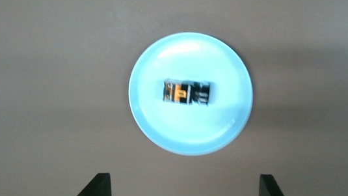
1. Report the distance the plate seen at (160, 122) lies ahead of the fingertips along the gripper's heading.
about 9.3 in
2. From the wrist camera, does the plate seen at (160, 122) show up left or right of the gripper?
left
